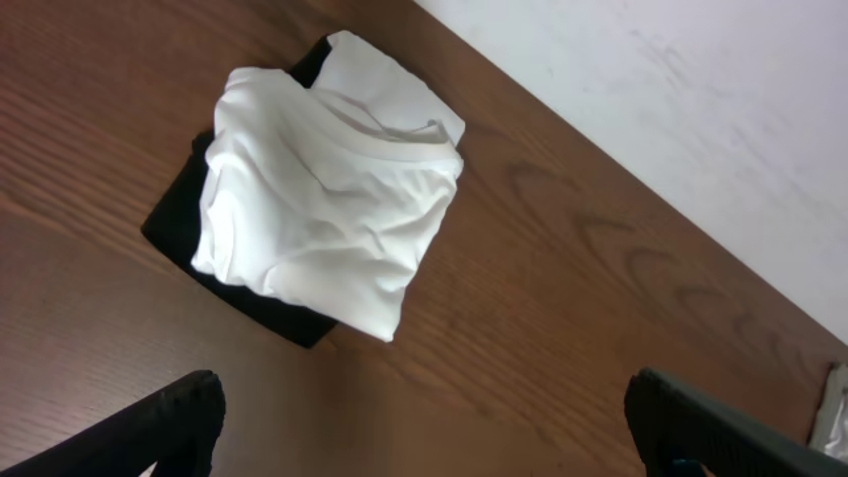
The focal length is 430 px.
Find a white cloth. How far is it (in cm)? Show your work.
Position in the image: (334, 159)
Endpoints: (282, 299), (372, 48)
Apparent span = sqrt((372 - 282)^2 + (299 - 48)^2) = 267 px
Real span: about 22.2 cm
Distance = focal length * real span / apparent span = 430 * 22.2 / 267 = 35.8 cm
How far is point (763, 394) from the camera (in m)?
0.644
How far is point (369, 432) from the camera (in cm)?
39.4
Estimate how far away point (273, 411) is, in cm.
36.2
